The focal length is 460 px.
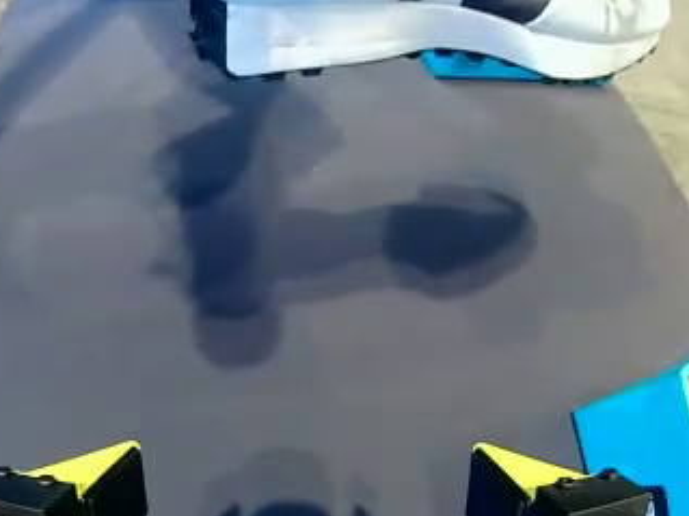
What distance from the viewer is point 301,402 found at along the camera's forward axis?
1.110ft

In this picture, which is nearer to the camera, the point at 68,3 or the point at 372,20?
the point at 372,20

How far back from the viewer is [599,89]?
0.585m

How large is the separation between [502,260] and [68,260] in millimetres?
411

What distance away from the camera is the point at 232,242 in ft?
1.292

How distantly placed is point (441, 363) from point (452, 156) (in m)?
0.225

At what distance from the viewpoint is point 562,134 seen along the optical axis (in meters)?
0.517

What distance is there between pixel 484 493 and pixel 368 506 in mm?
244

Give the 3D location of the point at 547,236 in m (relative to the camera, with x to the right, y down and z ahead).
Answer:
(0.211, -0.025, 0.440)

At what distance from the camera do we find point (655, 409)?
0.298 m

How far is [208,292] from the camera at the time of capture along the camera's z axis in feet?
1.214

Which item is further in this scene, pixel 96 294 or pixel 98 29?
pixel 98 29

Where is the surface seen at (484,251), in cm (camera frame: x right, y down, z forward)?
(13.4, -0.7, 42.2)

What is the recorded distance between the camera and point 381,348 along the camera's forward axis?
36.6 cm

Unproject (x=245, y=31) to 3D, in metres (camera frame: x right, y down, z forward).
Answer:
(-0.040, -0.097, 0.173)

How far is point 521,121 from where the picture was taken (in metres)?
0.515

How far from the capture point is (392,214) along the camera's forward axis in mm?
426

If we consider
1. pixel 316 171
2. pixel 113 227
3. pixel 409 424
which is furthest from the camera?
pixel 316 171

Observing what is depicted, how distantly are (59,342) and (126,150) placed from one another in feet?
0.696

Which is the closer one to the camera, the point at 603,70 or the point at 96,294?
the point at 603,70

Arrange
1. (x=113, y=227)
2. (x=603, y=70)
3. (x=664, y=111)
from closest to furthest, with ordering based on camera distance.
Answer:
(x=603, y=70) < (x=113, y=227) < (x=664, y=111)

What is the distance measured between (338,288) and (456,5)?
258 millimetres

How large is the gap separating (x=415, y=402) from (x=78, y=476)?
302mm
